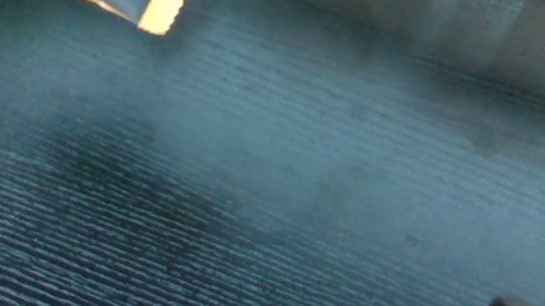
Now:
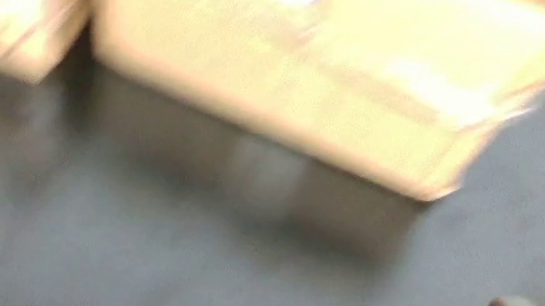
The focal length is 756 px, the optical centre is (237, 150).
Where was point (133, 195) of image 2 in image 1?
[299, 51]
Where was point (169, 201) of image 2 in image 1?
[345, 58]
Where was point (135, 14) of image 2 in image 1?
out of view
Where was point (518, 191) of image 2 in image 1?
out of view
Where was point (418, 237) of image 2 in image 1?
out of view
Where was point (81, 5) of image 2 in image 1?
out of view
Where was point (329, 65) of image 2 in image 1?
out of view
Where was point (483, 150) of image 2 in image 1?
out of view
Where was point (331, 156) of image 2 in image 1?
out of view
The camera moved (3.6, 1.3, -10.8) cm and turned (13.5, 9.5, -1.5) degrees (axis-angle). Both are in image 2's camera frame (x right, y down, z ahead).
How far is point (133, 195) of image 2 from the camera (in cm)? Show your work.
Match in image 1: (299, 51)
Lens distortion: small
Without the rotation = (299, 51) rotated by (-13.5, -9.5, 1.5) degrees = (173, 230)
Disparity in x = 173 - 133 = 40 px
Pixels from centre = 173 - 237 = -64 px
Depth = (focal length · move right - pixels from centre · move ahead) / disparity = (756 · 3.6 - (-64) · (-10.8)) / 40 = (2721.6 - 691.2) / 40 = 2030.4 / 40 = 50.8 cm
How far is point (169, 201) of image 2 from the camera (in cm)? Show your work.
Match in image 1: (345, 58)
Lens distortion: small
Without the rotation = (345, 58) rotated by (-13.5, -9.5, 1.5) degrees = (218, 239)
Disparity in x = 218 - 169 = 49 px
Pixels from centre = 218 - 237 = -19 px
Depth = (focal length · move right - pixels from centre · move ahead) / disparity = (756 · 3.6 - (-19) · (-10.8)) / 49 = (2721.6 - 205.2) / 49 = 2516.4 / 49 = 51.4 cm
